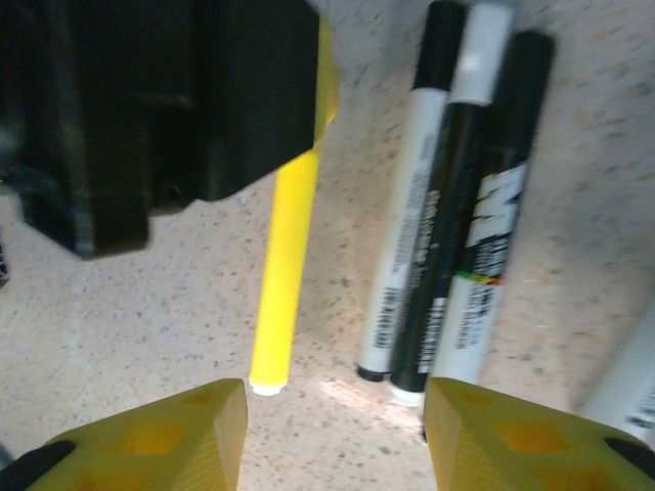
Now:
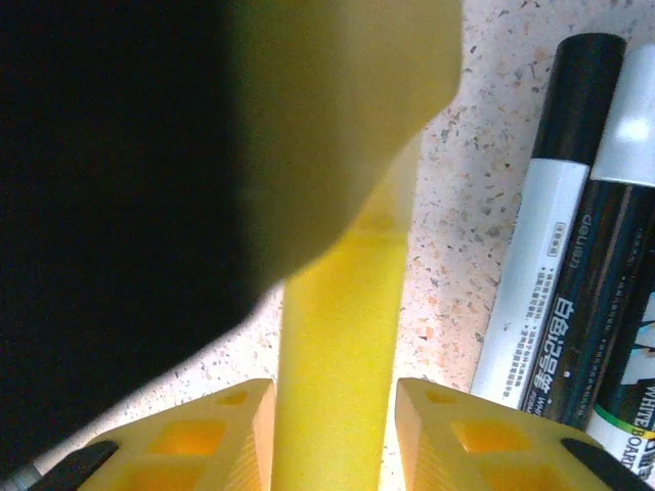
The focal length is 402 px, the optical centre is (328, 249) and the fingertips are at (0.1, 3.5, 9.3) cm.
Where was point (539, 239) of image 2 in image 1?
[415, 149]
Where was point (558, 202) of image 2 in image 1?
[427, 119]
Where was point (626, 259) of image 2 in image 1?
[470, 156]
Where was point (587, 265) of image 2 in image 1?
[447, 163]
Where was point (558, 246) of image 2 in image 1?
[428, 152]
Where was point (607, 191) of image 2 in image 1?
[458, 110]
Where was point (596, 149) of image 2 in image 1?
[450, 80]
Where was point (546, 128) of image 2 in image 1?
[419, 66]
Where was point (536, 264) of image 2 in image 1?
[413, 167]
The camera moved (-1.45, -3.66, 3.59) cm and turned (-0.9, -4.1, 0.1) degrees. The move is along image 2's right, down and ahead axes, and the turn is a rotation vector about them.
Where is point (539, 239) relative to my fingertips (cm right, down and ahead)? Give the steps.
Match in image 1: (415, 149)
Lens distortion: small
Without the rotation = (415, 149) rotated by (0.9, 4.1, -0.1) degrees = (446, 140)
Shift in y = 140 − 239 = -99 px
Pixels from centre = 140 − 249 = -109 px
Depth = (focal length × move down − pixels from centre × move ahead) ÷ shift = (402 × (-3.66) − (-109) × 3.59) ÷ (-99) = (-1471.32 − (-391.31)) ÷ (-99) = -1080.01 ÷ (-99) = 10.9 cm
Right of the camera = (x − centre x) × depth ÷ focal length = (539 − 328) × 10.9 ÷ 402 = 5.7 cm
Down from the camera = (y − centre y) × depth ÷ focal length = (239 − 249) × 10.9 ÷ 402 = -0.3 cm
Offset = (right, down, depth) − fingertips = (5.7, -0.3, 10.9) − (0.1, 3.5, 9.3) = (5.6, -3.8, 1.6) cm
Between the fingers? no
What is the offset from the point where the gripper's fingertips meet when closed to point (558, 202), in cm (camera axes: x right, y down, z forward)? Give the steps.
Match in image 1: (427, 119)
Lens distortion: small
Without the rotation = (427, 119) rotated by (0.9, 4.1, -0.1) degrees = (458, 109)
Shift in x = 458 − 558 = -100 px
Pixels from centre = 458 − 328 = 130 px
Depth = (focal length × move right − pixels from centre × move ahead) ÷ shift = (402 × (-1.45) − 130 × 3.59) ÷ (-100) = (-582.9 − 466.7) ÷ (-100) = -1049.6 ÷ (-100) = 10.5 cm
Right of the camera = (x − centre x) × depth ÷ focal length = (558 − 328) × 10.5 ÷ 402 = 6.0 cm
Down from the camera = (y − centre y) × depth ÷ focal length = (202 − 249) × 10.5 ÷ 402 = -1.2 cm
Offset = (right, down, depth) − fingertips = (6.0, -1.2, 10.5) − (0.1, 3.5, 9.3) = (5.9, -4.7, 1.2) cm
Between the fingers? no
